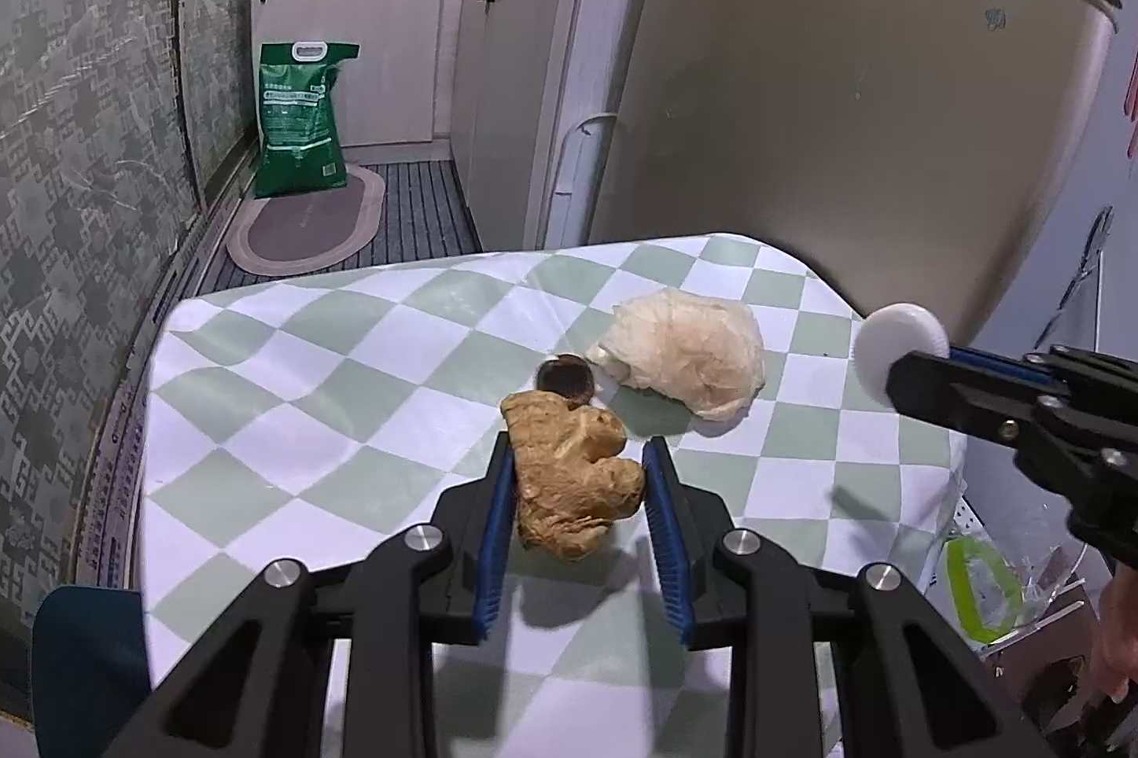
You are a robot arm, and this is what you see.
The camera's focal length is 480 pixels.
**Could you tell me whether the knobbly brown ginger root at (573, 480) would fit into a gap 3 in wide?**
yes

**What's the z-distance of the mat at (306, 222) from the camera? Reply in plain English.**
The mat at (306, 222) is at a depth of 100.9 cm.

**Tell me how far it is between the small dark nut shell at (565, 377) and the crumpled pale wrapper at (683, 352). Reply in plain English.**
Between the small dark nut shell at (565, 377) and the crumpled pale wrapper at (683, 352), the distance is 4.3 cm.

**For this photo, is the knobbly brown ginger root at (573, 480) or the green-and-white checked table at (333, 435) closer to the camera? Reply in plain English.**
Of the green-and-white checked table at (333, 435) and the knobbly brown ginger root at (573, 480), the one nearer the lens is the knobbly brown ginger root.

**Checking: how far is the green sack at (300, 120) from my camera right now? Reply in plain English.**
The depth of the green sack at (300, 120) is 101.3 cm.

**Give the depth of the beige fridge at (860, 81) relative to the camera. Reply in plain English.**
The beige fridge at (860, 81) lies at roughly 20.0 cm from the camera.

